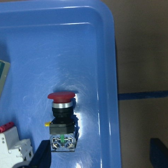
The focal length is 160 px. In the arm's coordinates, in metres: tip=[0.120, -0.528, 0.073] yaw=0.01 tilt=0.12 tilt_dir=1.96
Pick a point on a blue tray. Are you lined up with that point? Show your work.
Blue tray: at (111, 70)
Going straight down, the gripper lands at: (97, 124)
Error right in the picture ≈ 0.020 m
Error up in the picture ≈ 0.076 m
Picture right, in the arm's axes = (cos(yaw), sin(yaw)) = (cos(0.01), sin(0.01)) = (1.000, 0.010)
Picture up, in the arm's axes = (-sin(yaw), cos(yaw)) = (-0.010, 1.000)
Move = error right × picture right + error up × picture up = 0.020 × (1.000, 0.010) + 0.076 × (-0.010, 1.000) = (0.019, 0.076) m
New position = tip + move = (0.120, -0.528) + (0.019, 0.076) = (0.139, -0.452) m
Distance to move = √(0.019² + 0.076²) = 0.078 m
Lined up (within 0.02 m)? 0.078 ≥ 0.02, so no
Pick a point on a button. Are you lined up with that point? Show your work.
Button: at (61, 119)
Going straight down, the gripper lands at: (97, 124)
Error right in the picture ≈ -0.046 m
Error up in the picture ≈ 0.012 m
Picture right, in the arm's axes = (cos(yaw), sin(yaw)) = (cos(0.01), sin(0.01)) = (1.000, 0.010)
Picture up, in the arm's axes = (-sin(yaw), cos(yaw)) = (-0.010, 1.000)
Move = error right × picture right + error up × picture up = -0.046 × (1.000, 0.010) + 0.012 × (-0.010, 1.000) = (-0.046, 0.012) m
New position = tip + move = (0.120, -0.528) + (-0.046, 0.012) = (0.074, -0.516) m
Distance to move = √((-0.046)² + 0.012²) = 0.048 m
Lined up (within 0.02 m)? 0.048 ≥ 0.02, so no
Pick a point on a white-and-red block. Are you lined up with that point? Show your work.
White-and-red block: at (1, 147)
Going straight down, the gripper lands at: (97, 124)
Error right in the picture ≈ -0.119 m
Error up in the picture ≈ -0.020 m
Picture right, in the arm's axes = (cos(yaw), sin(yaw)) = (cos(0.01), sin(0.01)) = (1.000, 0.010)
Picture up, in the arm's axes = (-sin(yaw), cos(yaw)) = (-0.010, 1.000)
Move = error right × picture right + error up × picture up = -0.119 × (1.000, 0.010) + (-0.020) × (-0.010, 1.000) = (-0.119, -0.021) m
New position = tip + move = (0.120, -0.528) + (-0.119, -0.021) = (0.001, -0.549) m
Distance to move = √((-0.119)² + (-0.021)²) = 0.121 m
Lined up (within 0.02 m)? 0.121 ≥ 0.02, so no
